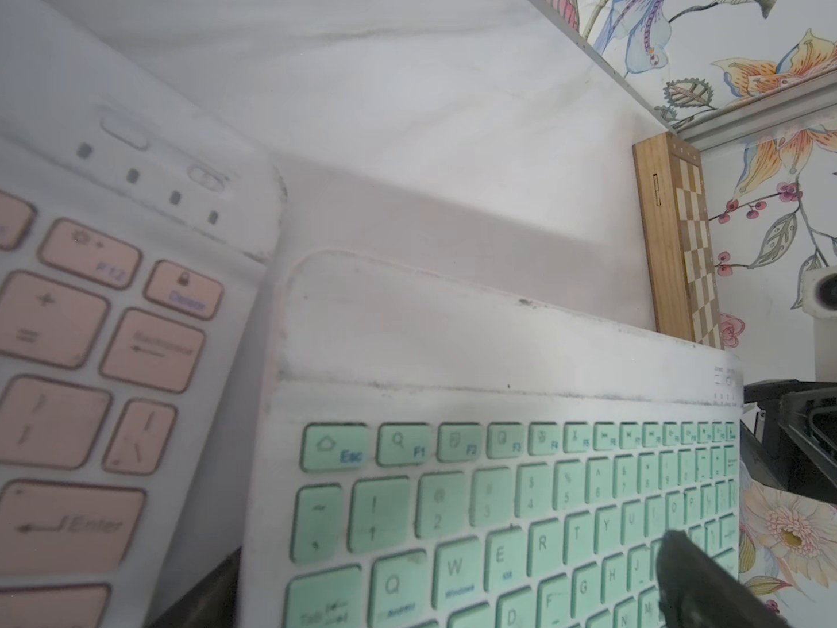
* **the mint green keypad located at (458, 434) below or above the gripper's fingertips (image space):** above
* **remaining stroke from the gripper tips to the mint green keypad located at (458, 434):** 0.011 meters
